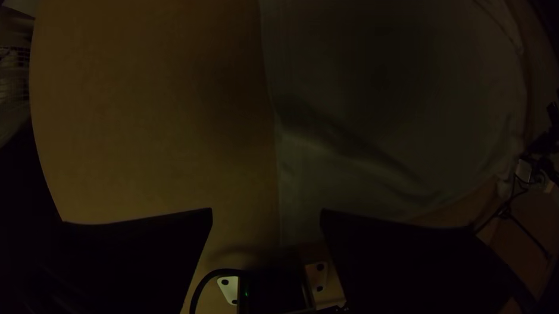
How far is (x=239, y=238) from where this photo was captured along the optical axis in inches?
6.59

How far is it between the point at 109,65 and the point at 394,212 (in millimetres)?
296

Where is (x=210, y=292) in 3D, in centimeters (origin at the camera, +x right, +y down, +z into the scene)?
(-7.5, 15.3, 18.5)

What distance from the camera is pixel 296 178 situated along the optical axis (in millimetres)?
158

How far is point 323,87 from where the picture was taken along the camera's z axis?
141 mm

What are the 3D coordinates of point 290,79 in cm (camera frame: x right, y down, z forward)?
(0.8, -5.4, 13.7)

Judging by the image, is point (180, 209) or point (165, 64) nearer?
point (165, 64)

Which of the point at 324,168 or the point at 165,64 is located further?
the point at 324,168

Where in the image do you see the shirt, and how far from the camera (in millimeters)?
(380, 116), 153 millimeters

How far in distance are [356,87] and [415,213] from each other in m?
0.157

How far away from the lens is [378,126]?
0.155m

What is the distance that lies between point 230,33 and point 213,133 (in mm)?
74

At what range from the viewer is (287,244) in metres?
0.175

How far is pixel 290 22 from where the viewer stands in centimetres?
12.5

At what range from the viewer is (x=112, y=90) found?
0.387ft

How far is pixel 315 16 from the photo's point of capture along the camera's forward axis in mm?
126

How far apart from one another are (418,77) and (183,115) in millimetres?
203
